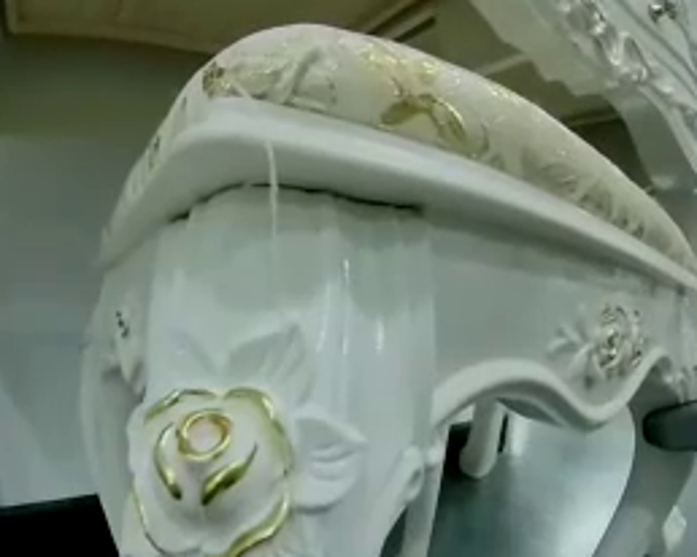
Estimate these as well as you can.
Q1. Check whether the distance from the camera to point <17, 139> exceeds 500 millimetres. Write 1 for yes and 0 for no.
A1. 0

Q2. From this vantage point, how far off is point <55, 320>? No need to be exact. Say it as you would aloud.
A2. three hundred eight millimetres

Q3. How far is point <31, 223> from me, looking through this camera? No need to be exact. Say it as you would aloud.
A3. two hundred ninety-seven millimetres

